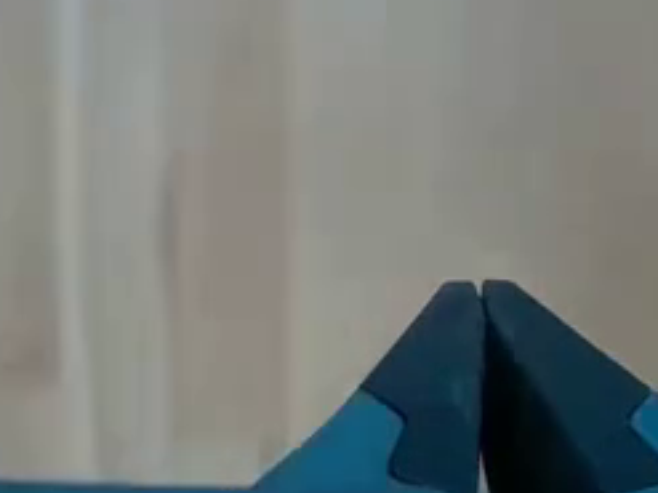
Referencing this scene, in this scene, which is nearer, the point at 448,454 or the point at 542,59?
the point at 448,454

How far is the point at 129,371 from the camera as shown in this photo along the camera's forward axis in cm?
37.2

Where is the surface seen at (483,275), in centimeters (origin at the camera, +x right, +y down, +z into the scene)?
(6.5, 1.2, 36.1)

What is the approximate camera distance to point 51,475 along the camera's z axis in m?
0.38

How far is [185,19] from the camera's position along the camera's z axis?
0.35 meters

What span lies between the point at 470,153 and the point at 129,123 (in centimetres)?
14.0

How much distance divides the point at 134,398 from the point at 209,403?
0.03 m

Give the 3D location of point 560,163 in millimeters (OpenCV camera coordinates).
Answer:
(97, -35, 352)

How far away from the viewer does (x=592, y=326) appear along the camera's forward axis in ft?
1.20

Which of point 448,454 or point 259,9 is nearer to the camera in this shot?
point 448,454

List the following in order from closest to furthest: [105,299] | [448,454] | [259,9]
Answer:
1. [448,454]
2. [259,9]
3. [105,299]

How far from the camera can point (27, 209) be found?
36.2 centimetres

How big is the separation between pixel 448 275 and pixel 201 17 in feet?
0.48

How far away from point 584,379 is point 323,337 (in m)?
0.29

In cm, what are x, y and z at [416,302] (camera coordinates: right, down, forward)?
(3.7, 2.3, 36.4)

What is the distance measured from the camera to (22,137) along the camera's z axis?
0.36 m

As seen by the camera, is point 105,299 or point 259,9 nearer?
point 259,9

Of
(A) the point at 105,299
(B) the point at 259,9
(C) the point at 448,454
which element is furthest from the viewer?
(A) the point at 105,299

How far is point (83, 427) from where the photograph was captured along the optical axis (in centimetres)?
37.7

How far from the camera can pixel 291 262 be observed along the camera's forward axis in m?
0.36

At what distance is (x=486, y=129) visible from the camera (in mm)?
351

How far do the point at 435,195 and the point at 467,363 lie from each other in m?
0.28
